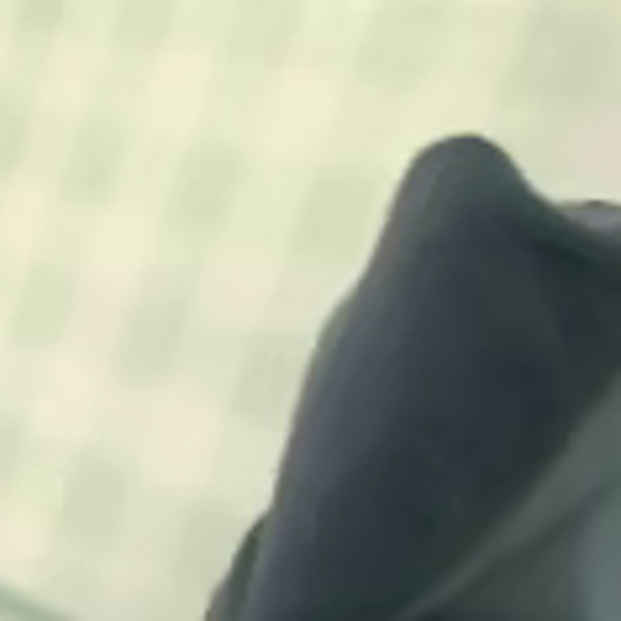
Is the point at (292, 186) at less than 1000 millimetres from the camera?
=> yep
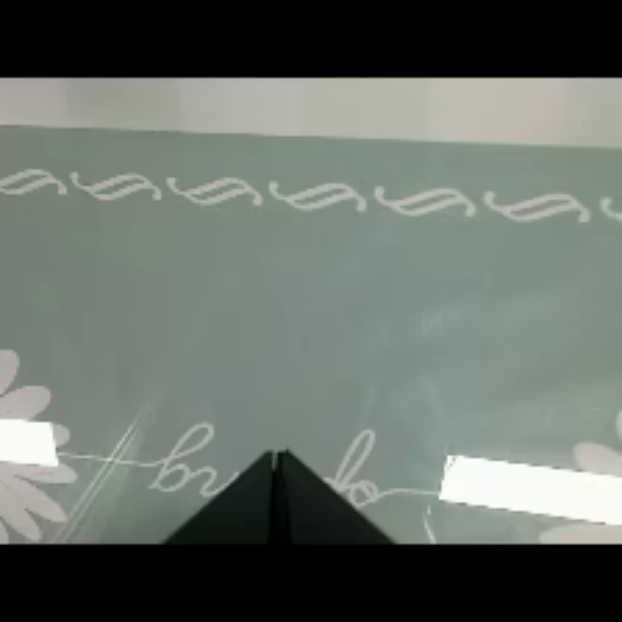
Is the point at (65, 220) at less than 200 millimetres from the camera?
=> nope
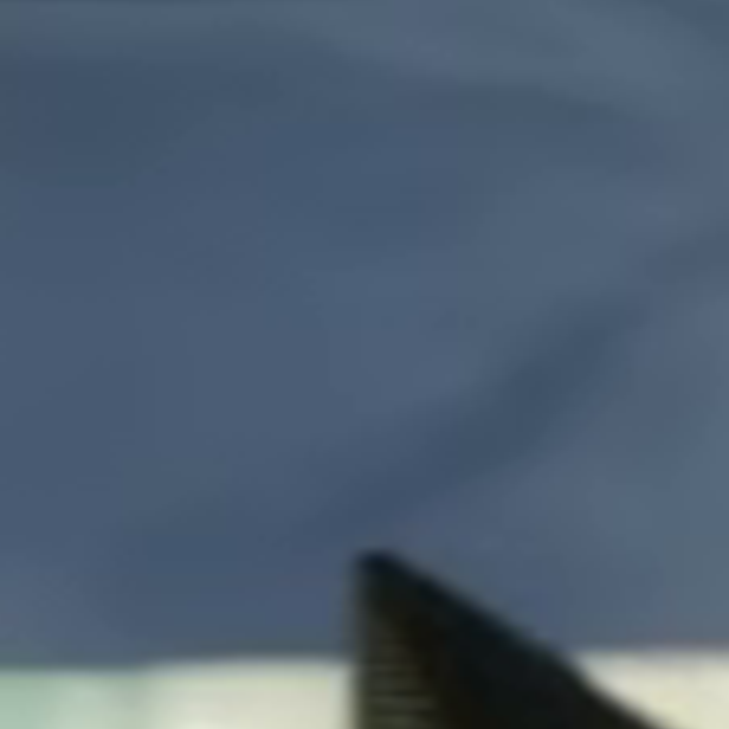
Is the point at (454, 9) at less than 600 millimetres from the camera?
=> yep
